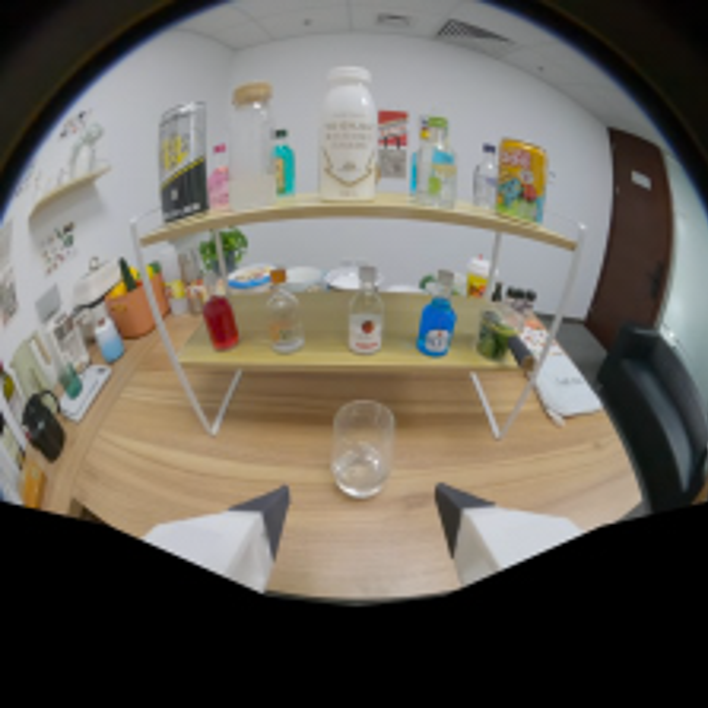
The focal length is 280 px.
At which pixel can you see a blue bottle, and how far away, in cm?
[436, 325], 29.4 cm

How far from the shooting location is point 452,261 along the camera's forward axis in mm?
2036

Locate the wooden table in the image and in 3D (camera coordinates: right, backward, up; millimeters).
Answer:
(192,461), at (-257, -361, -170)

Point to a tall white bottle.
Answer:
(350, 134)

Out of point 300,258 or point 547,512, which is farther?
point 300,258

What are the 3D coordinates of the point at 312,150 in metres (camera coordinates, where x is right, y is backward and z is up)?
(-0.291, -1.543, 1.430)

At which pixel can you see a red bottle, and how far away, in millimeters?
[220,319], 300 millimeters

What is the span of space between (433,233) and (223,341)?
1979mm

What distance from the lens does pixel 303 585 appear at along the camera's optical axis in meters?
0.231

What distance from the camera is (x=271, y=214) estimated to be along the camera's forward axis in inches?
8.20

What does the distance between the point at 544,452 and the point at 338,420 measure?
14.47 inches

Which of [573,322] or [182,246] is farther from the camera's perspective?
[573,322]

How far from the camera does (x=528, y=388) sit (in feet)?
1.069

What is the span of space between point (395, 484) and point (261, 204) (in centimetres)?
37.4

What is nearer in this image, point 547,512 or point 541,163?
point 541,163

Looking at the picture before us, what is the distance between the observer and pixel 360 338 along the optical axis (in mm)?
305

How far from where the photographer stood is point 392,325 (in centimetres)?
37.6

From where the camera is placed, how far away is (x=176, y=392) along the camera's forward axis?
483 mm

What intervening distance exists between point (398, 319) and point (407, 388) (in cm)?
16.3

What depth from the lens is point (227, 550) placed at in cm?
6.0

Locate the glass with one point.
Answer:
[363, 449]

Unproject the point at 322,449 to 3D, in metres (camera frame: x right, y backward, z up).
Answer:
(-0.048, -0.398, -0.143)
